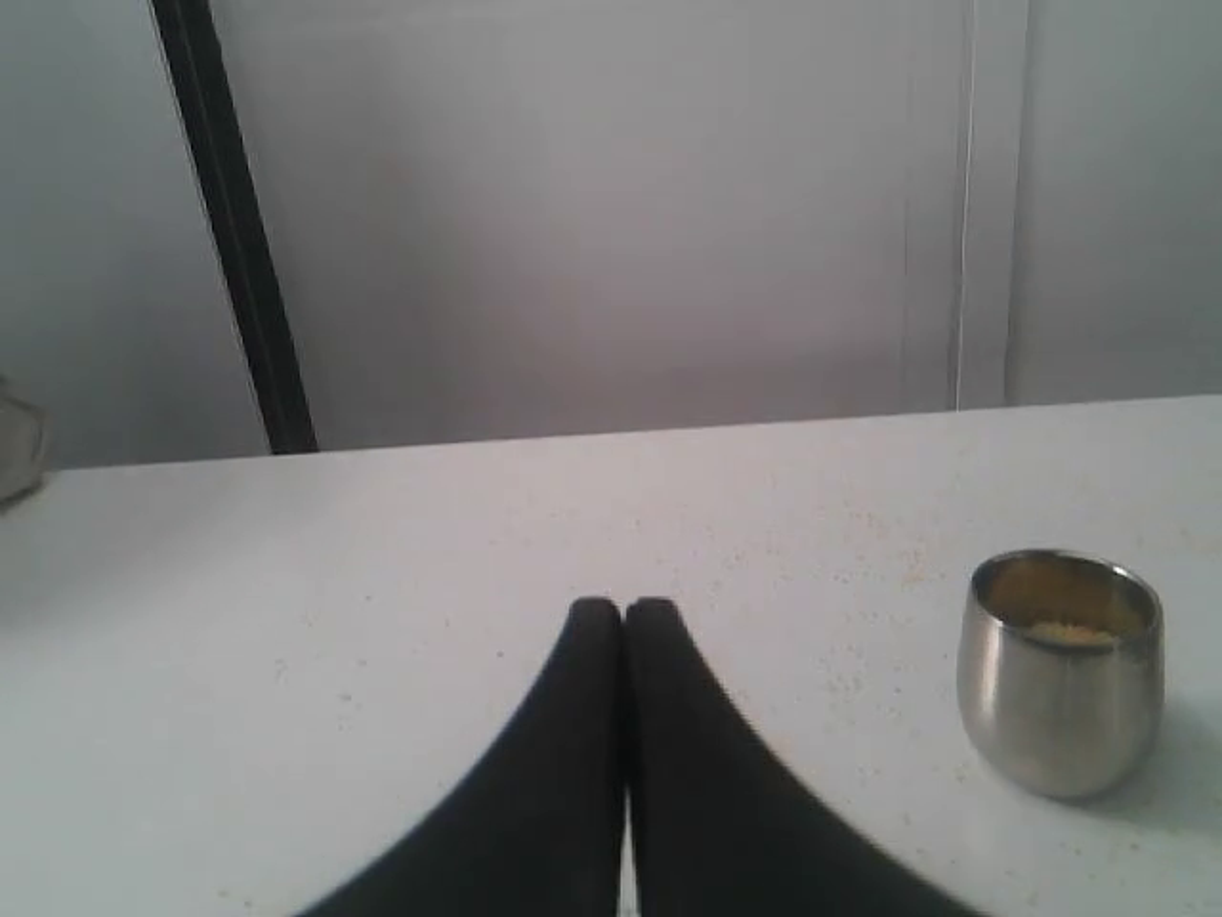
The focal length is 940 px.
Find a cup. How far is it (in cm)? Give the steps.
Pixel: (1058, 667)
Edges: (1060, 551), (1060, 797)
Size in the image = 797 - 551 = 246 px
Real size ≈ 9.4 cm
Distance = focal length · real size / size in the image = 940 · 9.4 / 246 = 35.9 cm
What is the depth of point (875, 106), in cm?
102.2
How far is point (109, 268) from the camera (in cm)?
105.7
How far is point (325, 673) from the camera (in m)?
0.49
